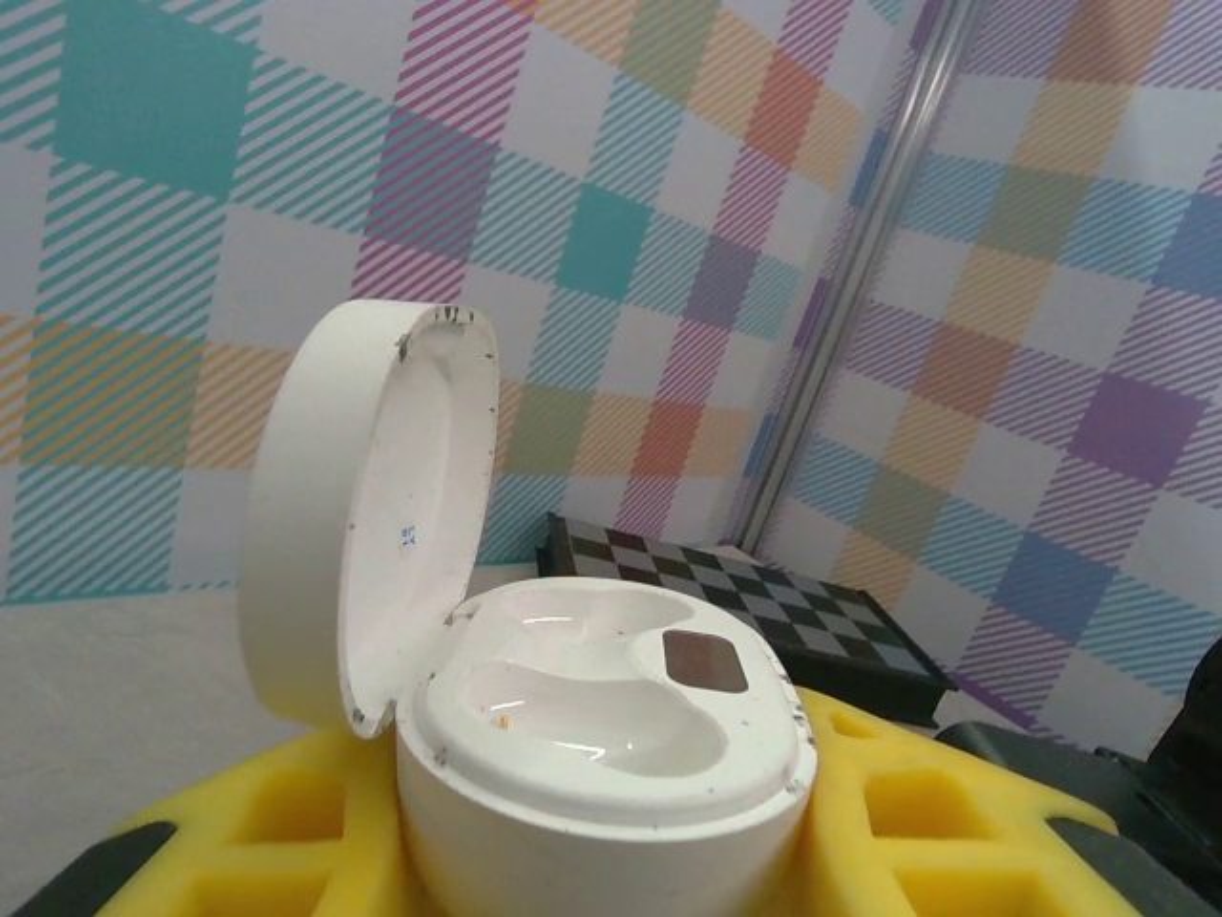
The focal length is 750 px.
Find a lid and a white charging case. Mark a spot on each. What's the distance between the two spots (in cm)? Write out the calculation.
Lid: pixel (379, 390), depth ~ 6.1 cm
White charging case: pixel (608, 746), depth ~ 6.3 cm
Gap in the image plane ~ 3.5 cm
Depth gap = 6.3 - 6.1 = 0.2 cm
Distance = sqrt(gap in the image plane**2 + depth gap**2) = sqrt(3.5**2 + 0.2**2) = 3.5 cm
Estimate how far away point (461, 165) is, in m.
0.54
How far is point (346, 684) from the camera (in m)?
0.06
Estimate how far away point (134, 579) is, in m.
0.50
